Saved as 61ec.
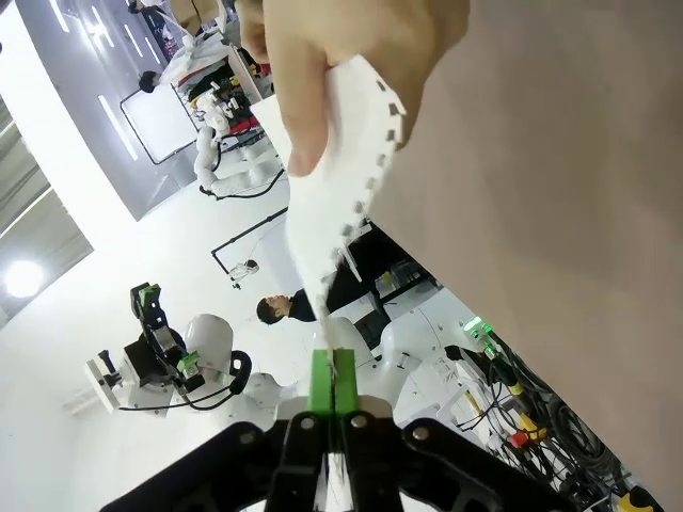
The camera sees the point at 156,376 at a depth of 46 cm.
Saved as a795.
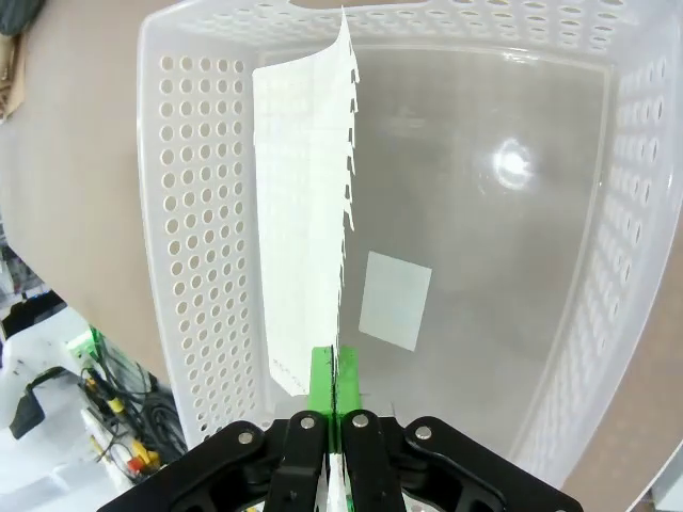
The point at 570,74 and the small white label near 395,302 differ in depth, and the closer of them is the point at 570,74.
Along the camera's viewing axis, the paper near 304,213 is 21 cm out.
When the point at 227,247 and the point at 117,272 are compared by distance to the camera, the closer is the point at 227,247.
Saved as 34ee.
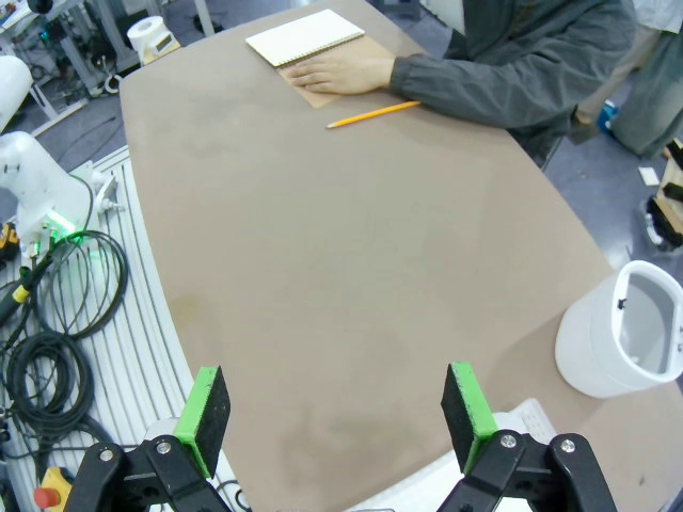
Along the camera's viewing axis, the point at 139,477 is 8 cm out.
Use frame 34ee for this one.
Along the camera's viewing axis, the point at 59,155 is 179 cm out.
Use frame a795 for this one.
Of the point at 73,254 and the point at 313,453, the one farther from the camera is the point at 73,254.
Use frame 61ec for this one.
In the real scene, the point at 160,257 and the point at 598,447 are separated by 314 cm, point to point.
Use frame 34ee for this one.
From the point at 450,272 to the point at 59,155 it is 234 cm.
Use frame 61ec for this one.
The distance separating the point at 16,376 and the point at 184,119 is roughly 306 cm.
